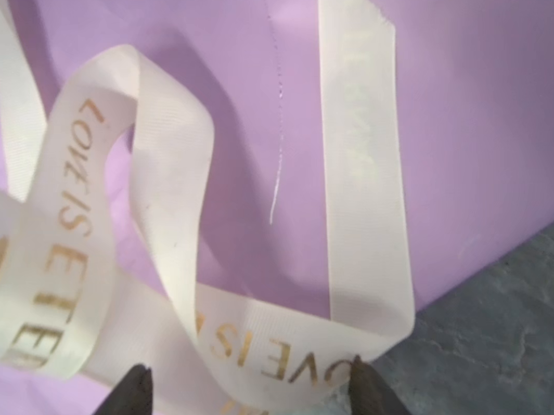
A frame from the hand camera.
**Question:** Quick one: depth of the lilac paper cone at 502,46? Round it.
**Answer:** 11 centimetres.

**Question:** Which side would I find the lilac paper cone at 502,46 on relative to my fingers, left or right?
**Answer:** Right.

